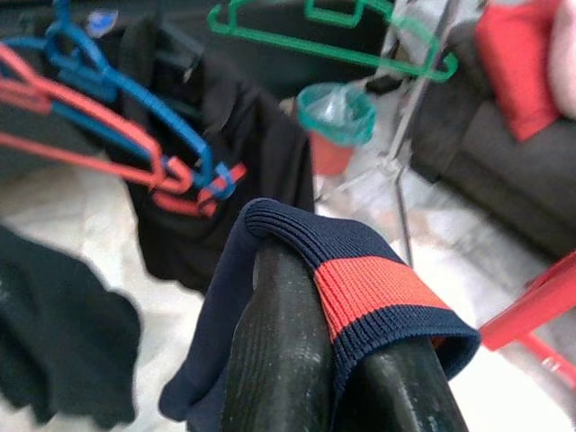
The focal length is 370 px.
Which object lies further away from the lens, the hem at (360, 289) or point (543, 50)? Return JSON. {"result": "point (543, 50)"}
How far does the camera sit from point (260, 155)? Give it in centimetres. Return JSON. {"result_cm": 43.9}
